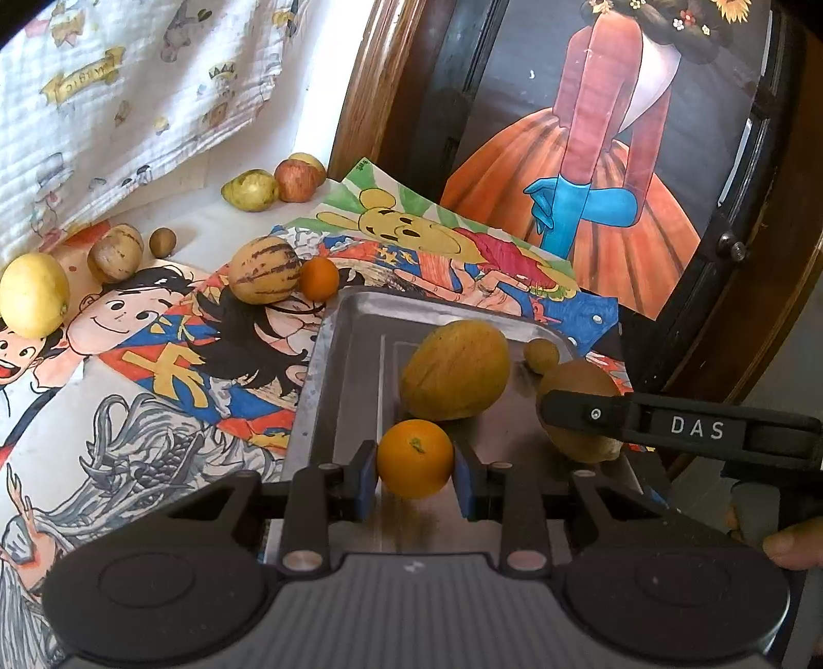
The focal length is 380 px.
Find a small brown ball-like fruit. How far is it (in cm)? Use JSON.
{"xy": [541, 354], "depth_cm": 27.0}
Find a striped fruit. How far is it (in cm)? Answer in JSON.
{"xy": [113, 252], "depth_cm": 20.3}
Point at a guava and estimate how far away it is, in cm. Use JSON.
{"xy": [249, 189], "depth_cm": 37.1}
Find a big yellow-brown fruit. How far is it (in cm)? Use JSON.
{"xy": [454, 369], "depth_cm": 19.4}
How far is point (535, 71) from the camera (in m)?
0.557
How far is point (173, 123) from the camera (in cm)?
24.4
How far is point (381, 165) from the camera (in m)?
0.567
